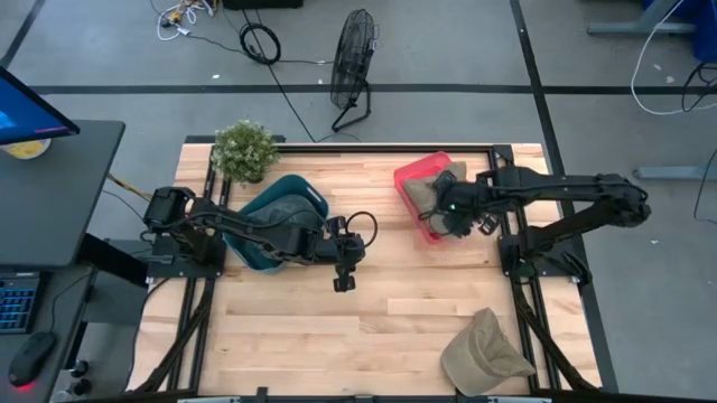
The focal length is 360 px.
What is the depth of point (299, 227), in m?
0.74
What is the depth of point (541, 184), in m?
0.66
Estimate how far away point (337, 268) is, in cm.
86.6
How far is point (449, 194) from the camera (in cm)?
69.7
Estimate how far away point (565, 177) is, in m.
0.66
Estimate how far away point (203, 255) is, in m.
0.92
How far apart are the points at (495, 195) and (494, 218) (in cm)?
18.5
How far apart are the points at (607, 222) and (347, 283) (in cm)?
56.0
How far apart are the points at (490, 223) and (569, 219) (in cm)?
17.6
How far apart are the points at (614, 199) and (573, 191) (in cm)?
7.4
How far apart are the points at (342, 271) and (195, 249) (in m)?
0.37
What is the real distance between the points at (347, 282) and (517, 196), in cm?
41.8
